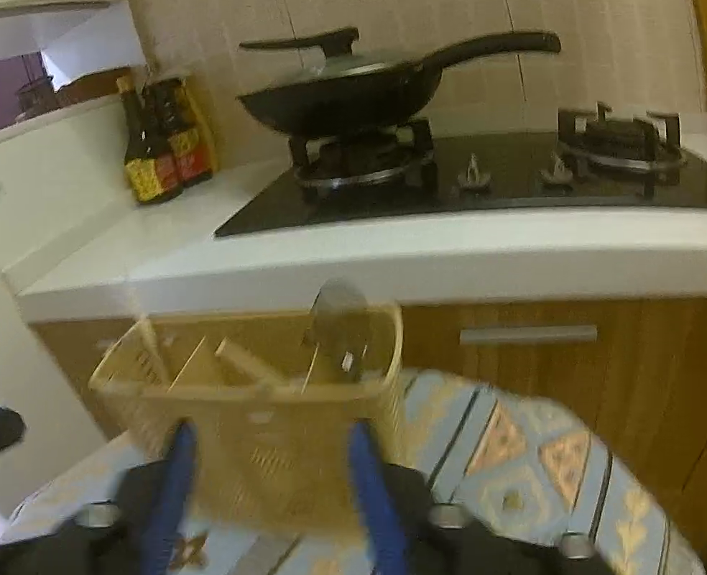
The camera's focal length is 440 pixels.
What's the camera depth reading for the surface at 362,258 (centimetres)? A rough figure will do. Answer in JSON.
Answer:
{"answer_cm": 40}
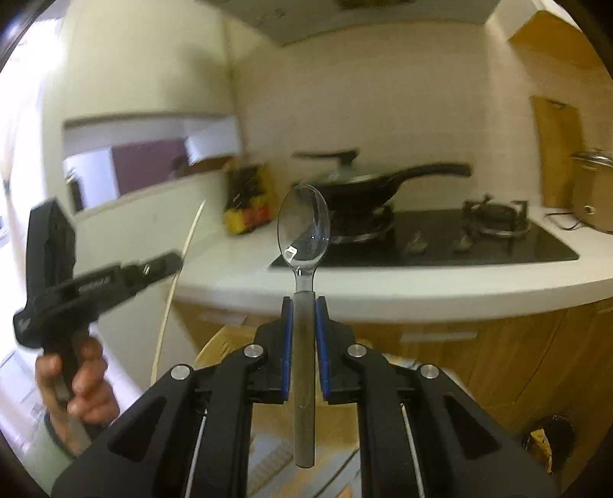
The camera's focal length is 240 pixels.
What's the camera depth reading for the surface at 470,371 (centimetres)? A rough figure will do. Answer in JSON.
Answer:
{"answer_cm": 35}
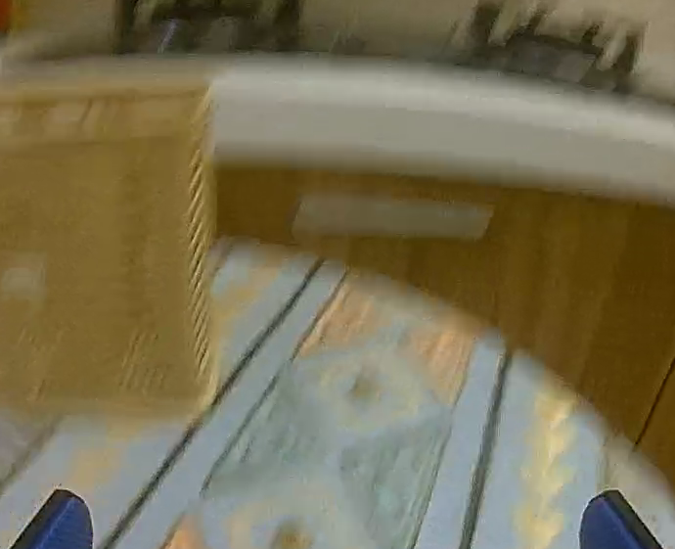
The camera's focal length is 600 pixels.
What's the camera depth reading for the surface at 488,434 (centimetres)? A rough figure will do. Answer in JSON.
Answer:
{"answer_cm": 28}
